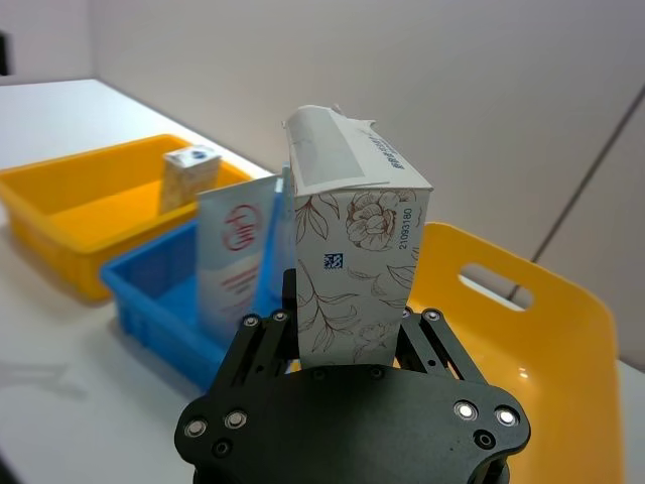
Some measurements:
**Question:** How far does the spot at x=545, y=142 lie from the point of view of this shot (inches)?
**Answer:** 16 inches, roughly.

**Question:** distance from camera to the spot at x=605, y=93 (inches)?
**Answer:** Maybe 15 inches.

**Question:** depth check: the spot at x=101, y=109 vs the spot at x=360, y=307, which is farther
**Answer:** The spot at x=101, y=109 is more distant.

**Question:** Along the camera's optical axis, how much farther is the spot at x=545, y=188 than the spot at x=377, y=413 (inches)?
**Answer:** Depth difference is 13 inches.

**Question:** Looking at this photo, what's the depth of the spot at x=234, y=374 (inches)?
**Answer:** 5 inches, roughly.

